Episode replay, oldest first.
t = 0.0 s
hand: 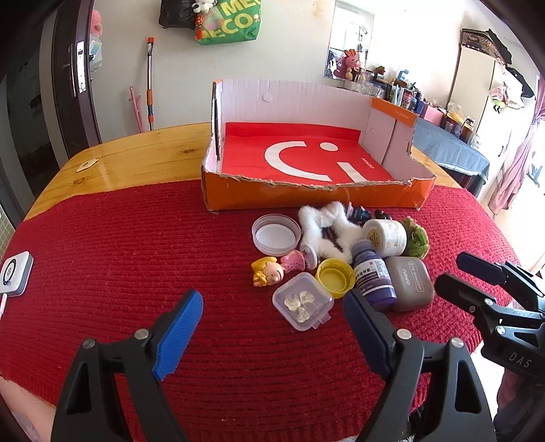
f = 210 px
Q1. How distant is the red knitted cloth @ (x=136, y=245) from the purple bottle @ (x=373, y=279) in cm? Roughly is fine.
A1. Approx. 20 centimeters.

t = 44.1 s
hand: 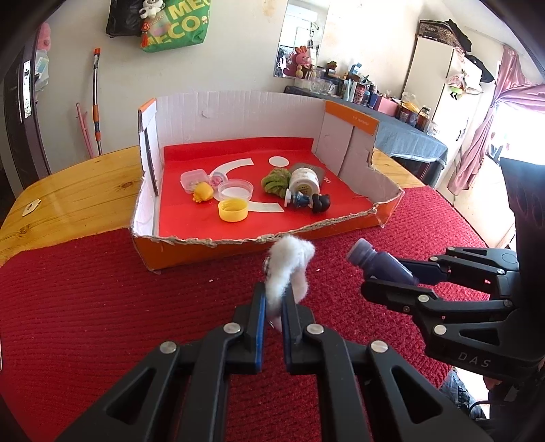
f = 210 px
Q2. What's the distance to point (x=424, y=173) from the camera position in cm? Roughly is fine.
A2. Approx. 133 centimeters.

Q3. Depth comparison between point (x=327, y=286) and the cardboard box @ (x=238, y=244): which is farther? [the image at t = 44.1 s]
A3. Point (x=327, y=286).

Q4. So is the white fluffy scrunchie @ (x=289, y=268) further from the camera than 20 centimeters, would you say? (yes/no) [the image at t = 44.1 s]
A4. No.

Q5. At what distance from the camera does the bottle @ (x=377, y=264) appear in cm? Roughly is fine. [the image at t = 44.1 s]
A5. Approx. 13 centimeters.

